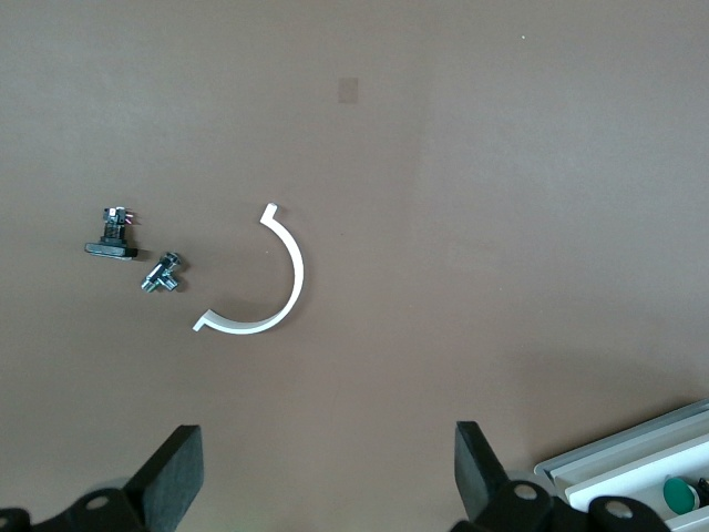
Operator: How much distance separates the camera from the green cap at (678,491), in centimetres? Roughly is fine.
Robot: 53 centimetres
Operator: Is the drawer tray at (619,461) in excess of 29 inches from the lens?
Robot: no
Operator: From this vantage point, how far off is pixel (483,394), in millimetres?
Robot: 588 millimetres
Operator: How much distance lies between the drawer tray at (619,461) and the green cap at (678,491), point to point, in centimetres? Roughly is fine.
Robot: 7 centimetres
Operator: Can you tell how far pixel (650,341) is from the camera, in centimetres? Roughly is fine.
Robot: 57 centimetres
